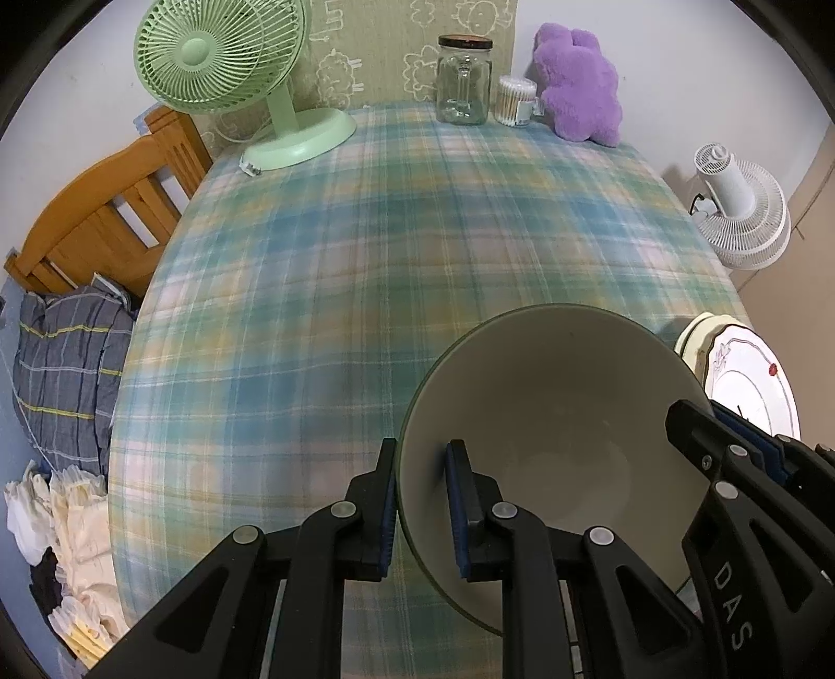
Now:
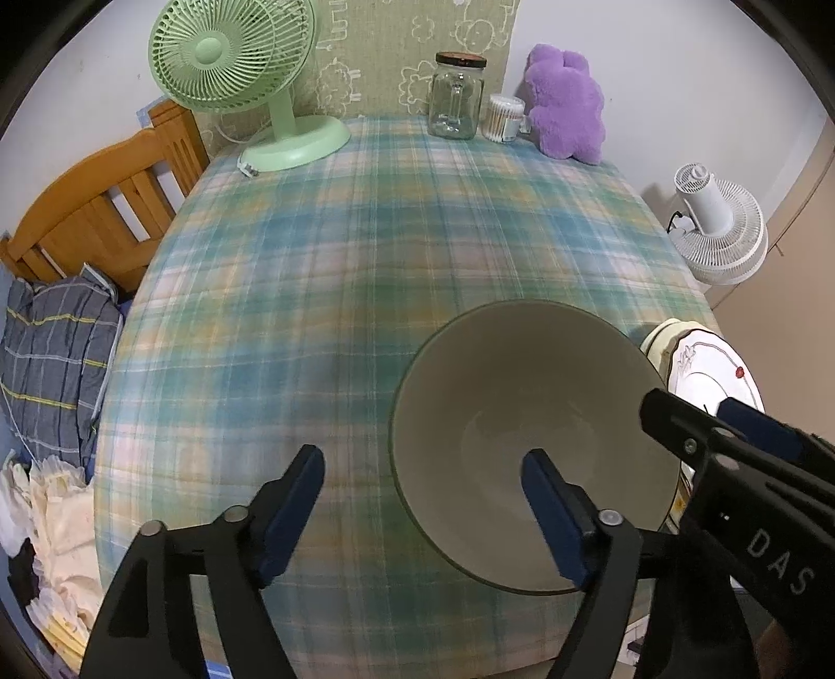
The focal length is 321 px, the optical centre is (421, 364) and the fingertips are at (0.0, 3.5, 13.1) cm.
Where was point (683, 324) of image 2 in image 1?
[717, 319]
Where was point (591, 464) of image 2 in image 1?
[624, 496]
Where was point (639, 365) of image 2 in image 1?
[673, 370]
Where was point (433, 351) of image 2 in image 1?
[453, 363]
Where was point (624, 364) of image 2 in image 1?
[656, 371]
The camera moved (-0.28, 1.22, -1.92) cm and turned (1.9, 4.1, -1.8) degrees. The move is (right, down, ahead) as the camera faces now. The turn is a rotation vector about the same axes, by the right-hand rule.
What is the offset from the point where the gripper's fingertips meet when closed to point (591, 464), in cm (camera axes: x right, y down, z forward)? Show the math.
Same point in image 1: (624, 496)
Lens distortion: too large to triangulate
Depth by eye: about 13.5 cm
Right of the camera: about 8.3 cm
Down from the camera: about 4.8 cm
Offset = (right, down, depth) - fingertips = (8.3, 4.8, 13.5) - (0.0, 3.5, 13.1) = (8.3, 1.3, 0.4) cm
Would the fingertips close on that exact spot? no
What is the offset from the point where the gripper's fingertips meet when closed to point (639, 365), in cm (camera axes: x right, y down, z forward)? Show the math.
Same point in image 1: (673, 370)
Lens distortion: too large to triangulate
Depth by eye: about 13.0 cm
Right of the camera: about 10.6 cm
Down from the camera: about 0.0 cm
Offset = (right, down, depth) - fingertips = (10.6, 0.0, 13.0) - (0.0, 3.5, 13.1) = (10.6, -3.5, -0.1) cm
Would the fingertips close on that exact spot? no
